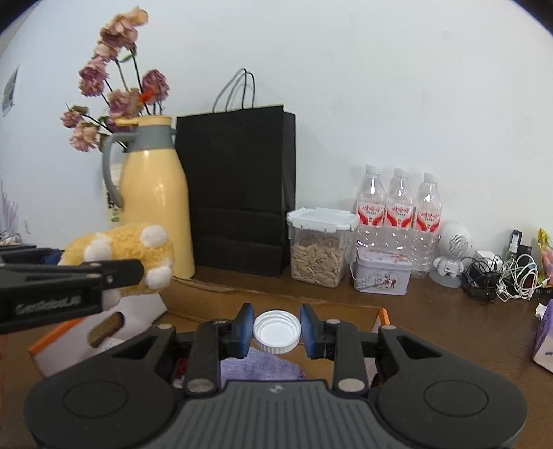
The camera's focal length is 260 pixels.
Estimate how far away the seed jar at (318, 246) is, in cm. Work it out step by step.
Real span ≈ 10.8 cm
Endpoints: (290, 243), (349, 250)
Span in pixels = √((349 - 290)² + (250 - 243)²) = 59 px
Depth = focal length × real span / span in pixels = 260 × 10.8 / 59 = 47.6 cm
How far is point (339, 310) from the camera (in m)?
0.29
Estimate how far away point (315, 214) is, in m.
0.48
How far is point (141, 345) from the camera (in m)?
0.08
